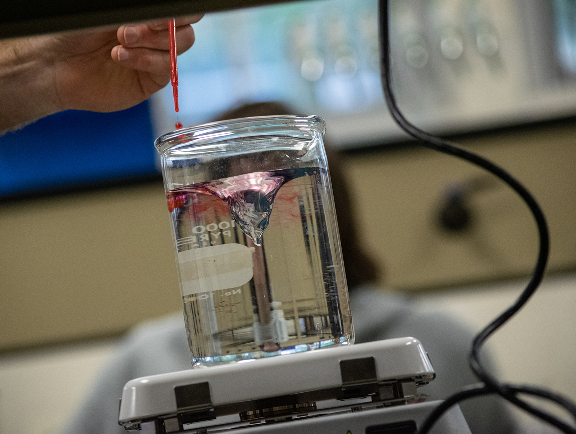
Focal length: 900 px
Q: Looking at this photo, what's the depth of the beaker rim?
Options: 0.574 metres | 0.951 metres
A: 0.574 metres
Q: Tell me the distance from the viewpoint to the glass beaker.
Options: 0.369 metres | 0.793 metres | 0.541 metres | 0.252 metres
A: 0.541 metres
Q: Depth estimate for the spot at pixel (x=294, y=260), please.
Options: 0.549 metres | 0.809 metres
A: 0.549 metres
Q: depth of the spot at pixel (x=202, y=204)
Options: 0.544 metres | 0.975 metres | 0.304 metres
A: 0.544 metres
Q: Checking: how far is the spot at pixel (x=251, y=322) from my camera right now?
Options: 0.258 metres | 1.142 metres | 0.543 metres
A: 0.543 metres
